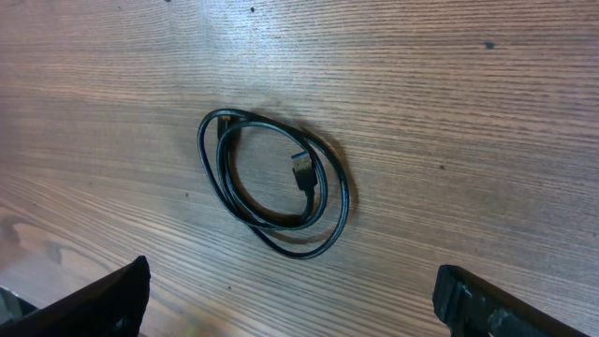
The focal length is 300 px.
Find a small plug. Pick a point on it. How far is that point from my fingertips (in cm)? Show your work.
Where the fingertips would meet: at (295, 279), depth ≈ 9.5 cm
Small plug: at (304, 172), depth ≈ 21.1 cm
Forward = object depth − fingertip depth = 21.1 − 9.5 = 11.6 cm
Right of the fingertips ≈ 0.6 cm
Down from the fingertips ≈ -3.1 cm
Straight-line distance = √(forward² + right² + down²) = √(11.6² + 0.6² + (-3.1)²) = 12.0 cm
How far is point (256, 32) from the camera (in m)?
0.23
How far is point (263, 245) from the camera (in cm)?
28.5
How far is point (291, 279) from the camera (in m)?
0.28
